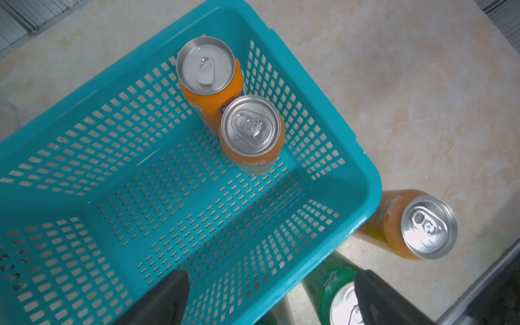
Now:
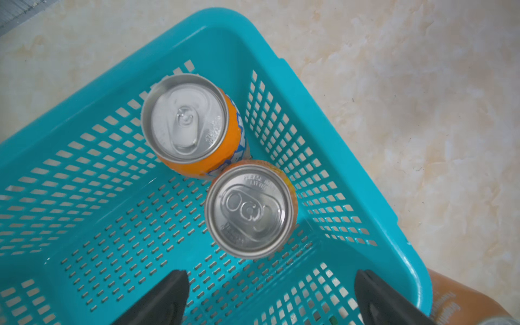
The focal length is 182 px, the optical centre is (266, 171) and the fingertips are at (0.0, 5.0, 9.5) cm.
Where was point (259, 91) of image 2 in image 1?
[255, 57]
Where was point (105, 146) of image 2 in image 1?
[142, 100]
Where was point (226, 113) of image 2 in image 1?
[233, 63]
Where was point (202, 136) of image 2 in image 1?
[217, 78]
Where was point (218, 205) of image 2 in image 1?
[229, 123]
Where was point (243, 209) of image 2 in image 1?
[246, 125]
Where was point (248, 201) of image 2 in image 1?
[250, 119]
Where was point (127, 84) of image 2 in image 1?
[162, 48]
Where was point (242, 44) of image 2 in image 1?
[243, 20]
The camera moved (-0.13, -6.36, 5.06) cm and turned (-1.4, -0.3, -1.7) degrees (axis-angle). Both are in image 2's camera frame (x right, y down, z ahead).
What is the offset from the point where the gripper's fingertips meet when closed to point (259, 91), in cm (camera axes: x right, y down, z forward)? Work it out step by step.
Same point in image 1: (255, 57)
Lens distortion: small, but non-square pixels can throw off triangulation
Estimated depth ≈ 14.8 cm
Right of the camera ≈ -0.6 cm
Down from the camera ≈ -6.1 cm
Offset = (right, down, depth) - fingertips = (-0.6, -6.1, 14.8) - (0.0, 5.0, 9.5) = (-0.6, -11.1, 5.3) cm
Between the fingers? no
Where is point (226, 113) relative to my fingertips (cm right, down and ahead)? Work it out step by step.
Same point in image 1: (233, 63)
Lens distortion: small, but non-square pixels can throw off triangulation
Estimated depth ≈ 11.1 cm
Right of the camera = (x - centre x) × depth / focal length = (226 - 266) × 11.1 / 182 = -2.4 cm
Down from the camera = (y - centre y) × depth / focal length = (113 - 171) × 11.1 / 182 = -3.5 cm
Offset = (right, down, depth) - fingertips = (-2.4, -3.5, 11.1) - (0.0, 5.0, 9.5) = (-2.4, -8.5, 1.6) cm
Between the fingers? no
